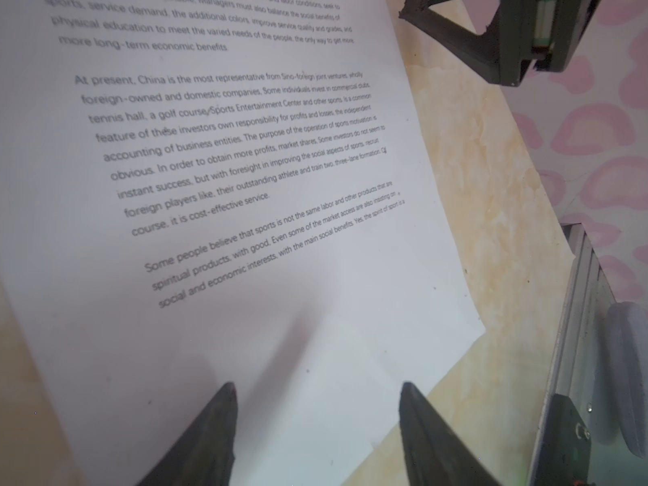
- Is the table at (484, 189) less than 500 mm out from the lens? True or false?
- true
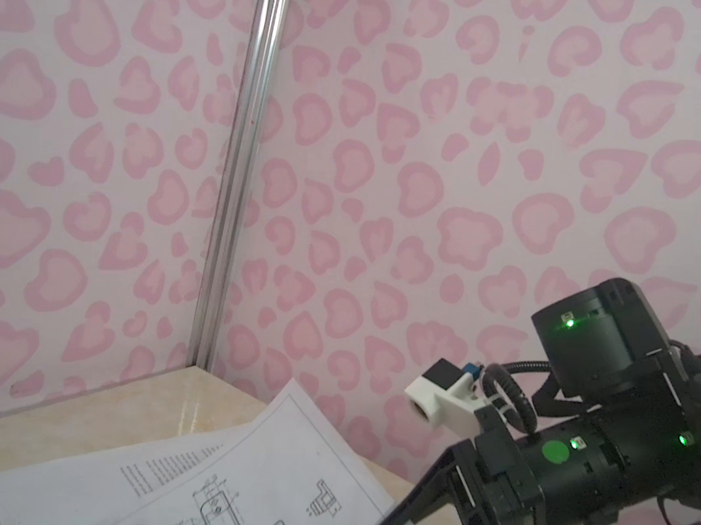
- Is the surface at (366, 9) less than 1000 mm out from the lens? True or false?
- true
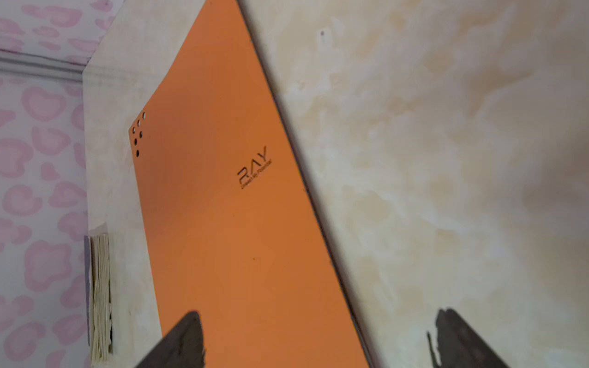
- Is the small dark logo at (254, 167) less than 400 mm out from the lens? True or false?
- true
